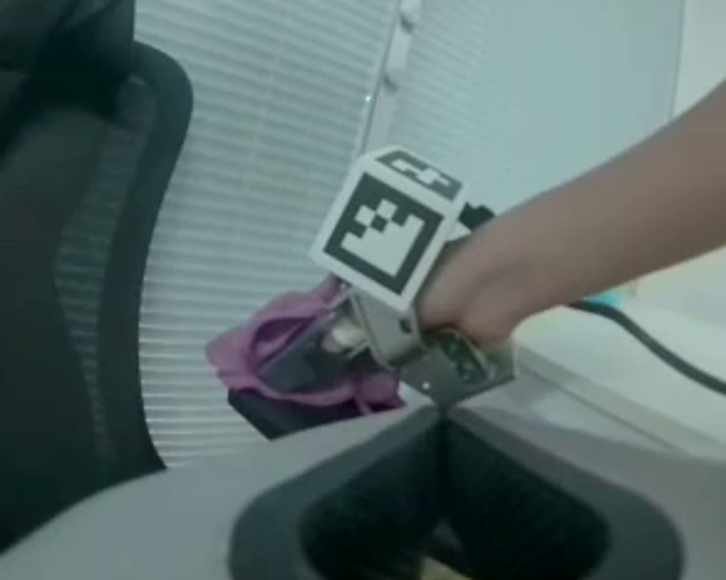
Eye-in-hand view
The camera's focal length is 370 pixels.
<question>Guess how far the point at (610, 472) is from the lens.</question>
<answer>0.065 m</answer>
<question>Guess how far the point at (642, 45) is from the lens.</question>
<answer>0.798 m</answer>
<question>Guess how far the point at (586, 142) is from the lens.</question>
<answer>0.795 m</answer>
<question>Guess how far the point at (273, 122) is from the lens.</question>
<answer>0.507 m</answer>
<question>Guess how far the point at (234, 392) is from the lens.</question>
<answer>0.299 m</answer>
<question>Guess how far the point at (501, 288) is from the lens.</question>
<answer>0.204 m</answer>
